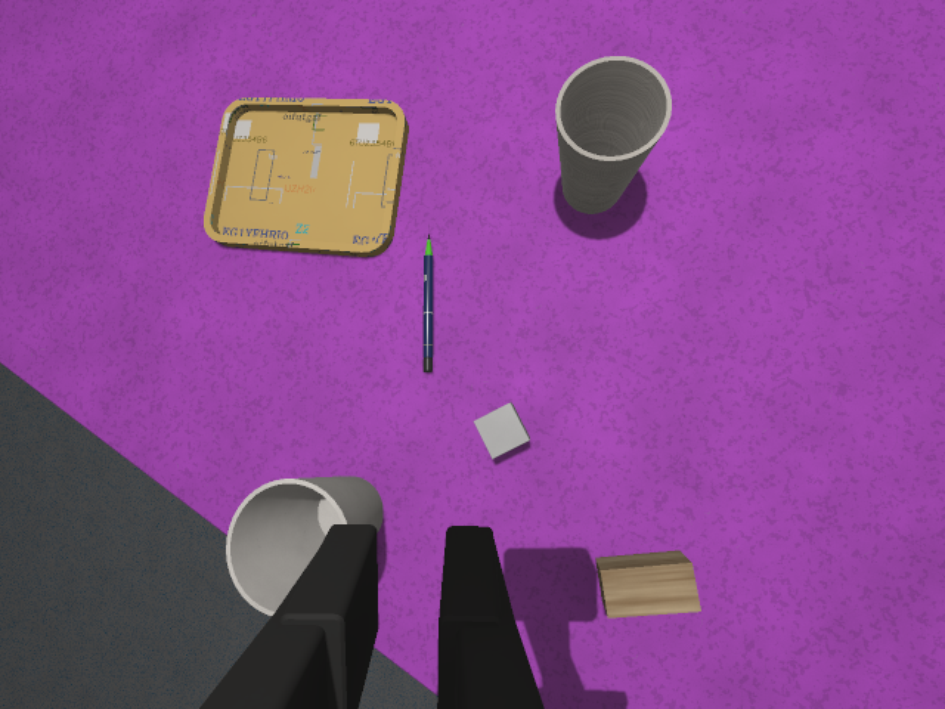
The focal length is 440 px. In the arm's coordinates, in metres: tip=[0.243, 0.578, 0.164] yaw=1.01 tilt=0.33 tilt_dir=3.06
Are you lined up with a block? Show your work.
Block: pixel (502, 430)
Going straight down, the gripper lands at: (501, 453)
Gap right in the image ≈ 0.001 m
Gap up in the image ≈ 0.017 m
Image right, in the arm's axes = (cos(yaw), sin(yaw)) = (cos(1.01), sin(1.01)) = (0.532, 0.847)
Image up, in the arm's axes = (-sin(yaw), cos(yaw)) = (-0.847, 0.532)
Move = gap right * image right + gap up * image up = 0.001 * (0.532, 0.847) + 0.017 * (-0.847, 0.532) = (-0.014, 0.010) m
Target = tip + move = (0.243, 0.578) + (-0.014, 0.010) = (0.229, 0.588) m
Distance to move = sqrt((-0.014)^2 + 0.010^2) = 0.017 m
Lined up (within 0.02 m)? 0.017 < 0.02, so yes
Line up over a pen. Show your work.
Pen: pixel (428, 307)
Going straight down, the gripper lands at: (501, 453)
Gap right in the image ≈ -0.064 m
Gap up in the image ≈ 0.118 m
Image right, in the arm's axes = (cos(yaw), sin(yaw)) = (cos(1.01), sin(1.01)) = (0.532, 0.847)
Image up, in the arm's axes = (-sin(yaw), cos(yaw)) = (-0.847, 0.532)
Move = gap right * image right + gap up * image up = -0.064 * (0.532, 0.847) + 0.118 * (-0.847, 0.532) = (-0.134, 0.009) m
Target = tip + move = (0.243, 0.578) + (-0.134, 0.009) = (0.109, 0.587) m
Distance to move = sqrt((-0.134)^2 + 0.009^2) = 0.134 m
Lined up already (within 0.02 m)? 0.134 >= 0.02, so no
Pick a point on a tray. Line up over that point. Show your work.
Tray: pixel (307, 175)
Going straight down, the gripper lands at: (501, 453)
Gap right in the image ≈ -0.185 m
Gap up in the image ≈ 0.248 m
Image right, in the arm's axes = (cos(yaw), sin(yaw)) = (cos(1.01), sin(1.01)) = (0.532, 0.847)
Image up, in the arm's axes = (-sin(yaw), cos(yaw)) = (-0.847, 0.532)
Move = gap right * image right + gap up * image up = -0.185 * (0.532, 0.847) + 0.248 * (-0.847, 0.532) = (-0.308, -0.025) m
Target = tip + move = (0.243, 0.578) + (-0.308, -0.025) = (-0.065, 0.553) m
Distance to move = sqrt((-0.308)^2 + (-0.025)^2) = 0.309 m
Lined up already (within 0.02 m)? 0.309 >= 0.02, so no
